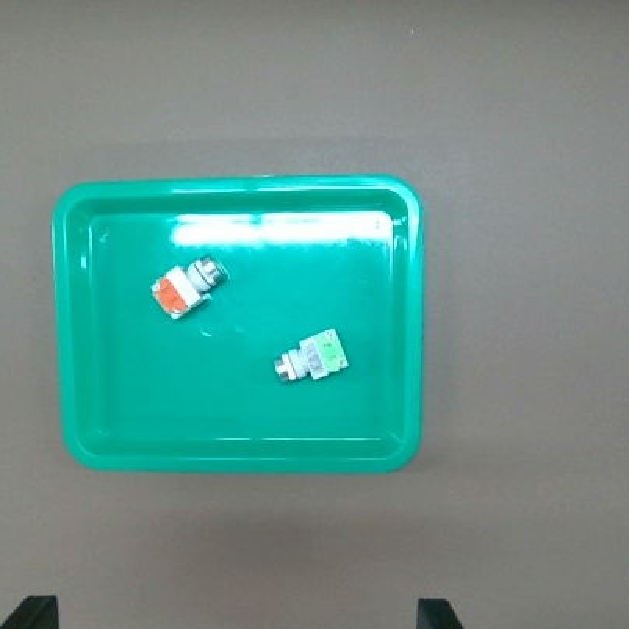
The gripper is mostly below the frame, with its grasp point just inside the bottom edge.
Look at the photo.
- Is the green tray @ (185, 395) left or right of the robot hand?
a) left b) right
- a
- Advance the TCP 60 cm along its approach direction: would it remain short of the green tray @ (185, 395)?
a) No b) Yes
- a
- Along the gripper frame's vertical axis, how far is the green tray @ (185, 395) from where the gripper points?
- up: 1.3 cm
